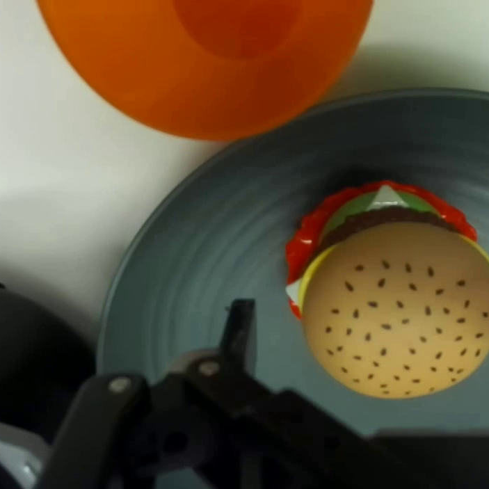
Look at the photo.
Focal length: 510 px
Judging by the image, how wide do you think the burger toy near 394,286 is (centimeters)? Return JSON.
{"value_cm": 6.4}
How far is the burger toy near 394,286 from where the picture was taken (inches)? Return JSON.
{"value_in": 6.2}
